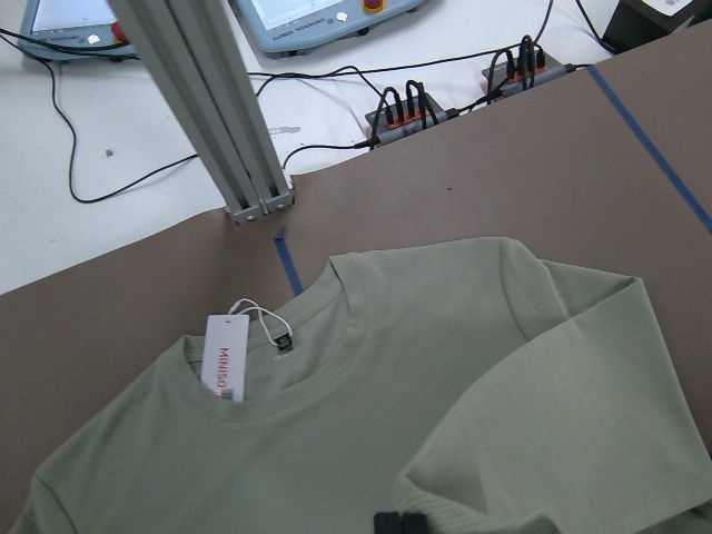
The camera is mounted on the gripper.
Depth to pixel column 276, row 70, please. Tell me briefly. The range from the camera to pixel column 276, row 70 is 74.9 cm.
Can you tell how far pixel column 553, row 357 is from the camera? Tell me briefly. Pixel column 553, row 357 is at a depth of 41.8 cm.
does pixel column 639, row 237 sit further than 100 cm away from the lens no
